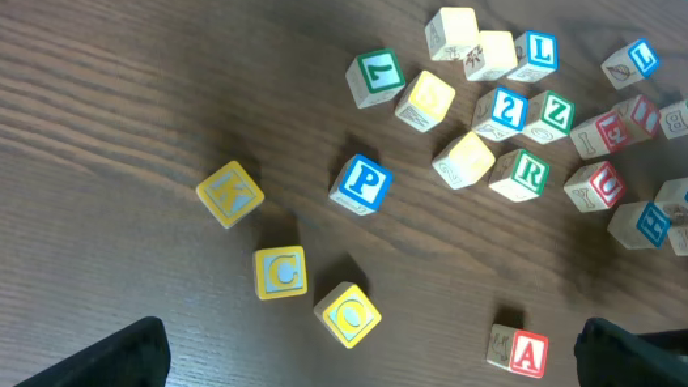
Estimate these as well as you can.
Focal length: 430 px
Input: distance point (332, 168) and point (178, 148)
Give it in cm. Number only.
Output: 11
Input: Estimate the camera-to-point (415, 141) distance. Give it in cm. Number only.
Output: 33
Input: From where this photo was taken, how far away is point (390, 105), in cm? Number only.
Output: 33
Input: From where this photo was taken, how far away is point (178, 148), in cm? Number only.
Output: 29
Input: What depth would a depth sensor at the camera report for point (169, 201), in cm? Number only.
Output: 28
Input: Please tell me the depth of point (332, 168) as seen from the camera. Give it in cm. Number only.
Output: 31
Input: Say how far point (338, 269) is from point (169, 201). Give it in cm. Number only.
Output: 12
